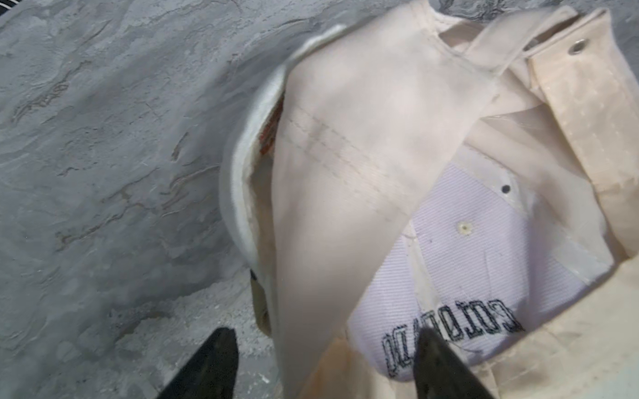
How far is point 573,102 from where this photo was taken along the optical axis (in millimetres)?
165

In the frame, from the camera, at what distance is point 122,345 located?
0.21 meters

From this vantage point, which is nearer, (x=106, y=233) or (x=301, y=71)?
(x=301, y=71)

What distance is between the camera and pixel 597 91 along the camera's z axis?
0.16 metres

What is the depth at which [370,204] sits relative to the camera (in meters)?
0.14

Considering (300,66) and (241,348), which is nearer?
(300,66)

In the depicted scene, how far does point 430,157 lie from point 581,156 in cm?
10.9

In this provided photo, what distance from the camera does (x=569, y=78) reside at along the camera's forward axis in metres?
0.16

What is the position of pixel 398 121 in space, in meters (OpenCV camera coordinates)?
(0.037, -0.035, 0.142)

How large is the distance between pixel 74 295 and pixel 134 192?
7.4 centimetres

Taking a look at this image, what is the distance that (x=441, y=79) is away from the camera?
144 mm

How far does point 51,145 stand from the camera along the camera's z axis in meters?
0.24

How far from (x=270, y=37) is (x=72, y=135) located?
172mm

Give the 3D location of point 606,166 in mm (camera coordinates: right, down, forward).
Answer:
(170, -19, 175)

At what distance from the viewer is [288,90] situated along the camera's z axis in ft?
0.49

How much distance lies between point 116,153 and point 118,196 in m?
0.03

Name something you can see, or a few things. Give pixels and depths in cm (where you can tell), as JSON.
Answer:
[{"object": "strap", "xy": [582, 114], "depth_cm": 16.8}, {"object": "letters", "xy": [453, 336]}]

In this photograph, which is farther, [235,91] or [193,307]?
[235,91]
